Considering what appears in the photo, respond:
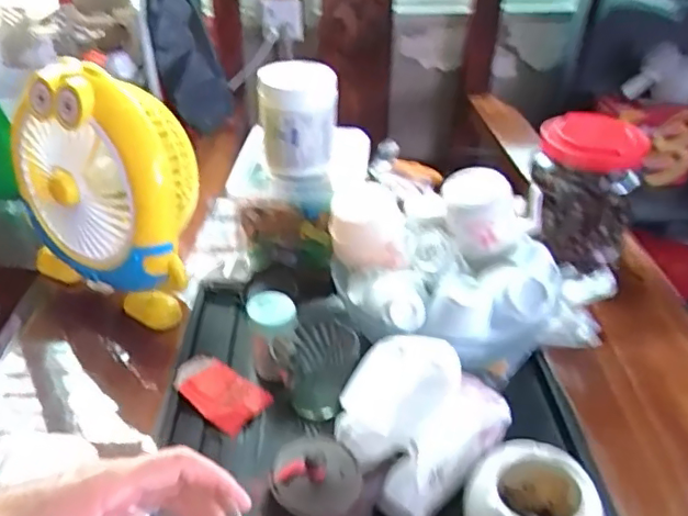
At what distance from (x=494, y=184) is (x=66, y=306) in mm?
525

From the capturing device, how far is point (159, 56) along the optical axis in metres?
1.142

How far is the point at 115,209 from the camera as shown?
24.44 inches

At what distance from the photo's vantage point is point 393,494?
1.630ft

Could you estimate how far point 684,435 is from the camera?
0.553 metres

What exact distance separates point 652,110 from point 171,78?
3.012ft

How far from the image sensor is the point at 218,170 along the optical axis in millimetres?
1029

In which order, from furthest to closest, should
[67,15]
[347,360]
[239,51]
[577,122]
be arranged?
1. [239,51]
2. [67,15]
3. [577,122]
4. [347,360]

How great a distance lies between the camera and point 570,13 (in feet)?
4.349

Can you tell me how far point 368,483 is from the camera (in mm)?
487

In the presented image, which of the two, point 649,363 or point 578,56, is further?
point 578,56

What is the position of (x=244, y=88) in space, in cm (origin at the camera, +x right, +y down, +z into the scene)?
(-22.8, -38.7, 139.1)

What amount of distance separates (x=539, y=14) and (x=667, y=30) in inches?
11.67

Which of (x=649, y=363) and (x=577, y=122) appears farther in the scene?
(x=577, y=122)

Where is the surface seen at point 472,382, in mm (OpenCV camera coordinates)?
(110, 108, 539)

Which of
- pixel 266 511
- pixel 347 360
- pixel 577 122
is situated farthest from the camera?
pixel 577 122

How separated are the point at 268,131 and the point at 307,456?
385 mm

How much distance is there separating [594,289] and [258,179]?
1.285ft

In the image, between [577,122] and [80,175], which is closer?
[80,175]

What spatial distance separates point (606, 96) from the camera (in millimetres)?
1341

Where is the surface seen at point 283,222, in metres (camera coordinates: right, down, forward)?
(-0.073, -0.043, 0.736)

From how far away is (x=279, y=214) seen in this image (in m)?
0.726
